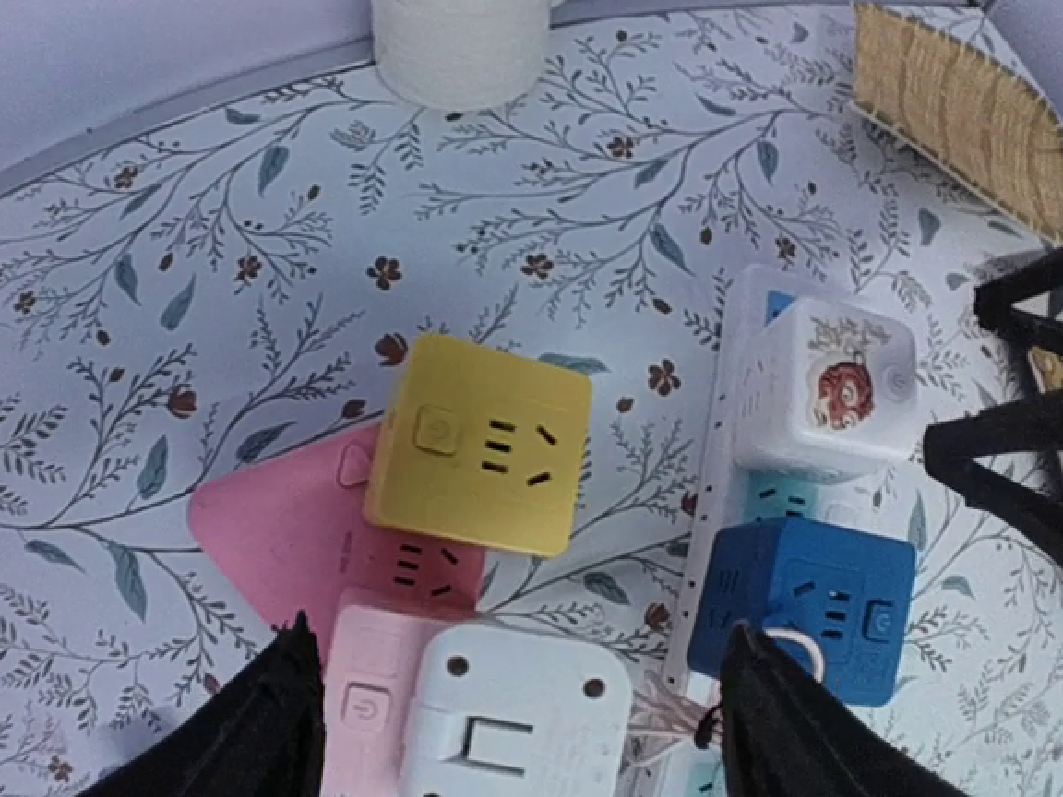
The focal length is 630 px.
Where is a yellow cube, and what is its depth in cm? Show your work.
Position in the image: (482, 443)
Opposite edges: (463, 541), (501, 351)
Apparent span = √((501 − 463)² + (541 − 351)²) = 194 px
Physical span ≈ 5.8 cm
Distance = focal length × physical span ÷ apparent span = 630 × 5.8 ÷ 194 = 18.8 cm
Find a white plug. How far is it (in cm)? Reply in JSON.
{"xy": [523, 724], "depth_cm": 14.2}
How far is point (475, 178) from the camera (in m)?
0.32
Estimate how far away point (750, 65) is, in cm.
36.8
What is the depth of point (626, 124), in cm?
34.1
